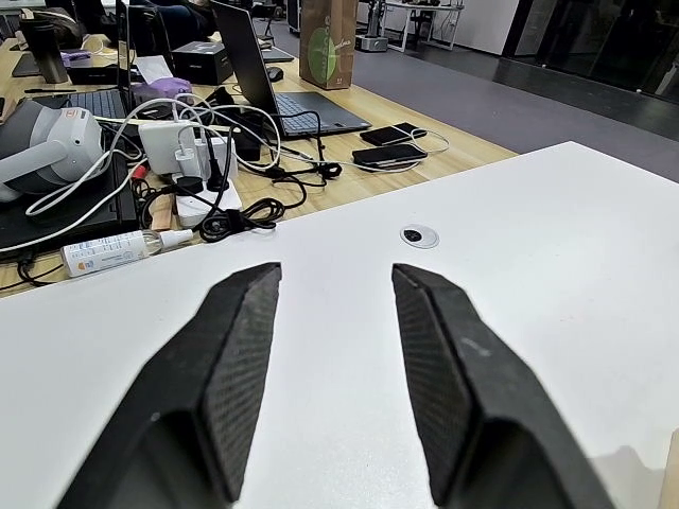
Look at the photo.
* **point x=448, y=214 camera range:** 55 centimeters
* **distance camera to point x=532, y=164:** 73 centimeters
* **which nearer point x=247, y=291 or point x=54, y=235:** point x=247, y=291
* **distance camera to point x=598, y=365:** 34 centimeters
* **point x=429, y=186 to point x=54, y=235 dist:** 59 centimeters
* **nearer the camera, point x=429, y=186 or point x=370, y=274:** point x=370, y=274
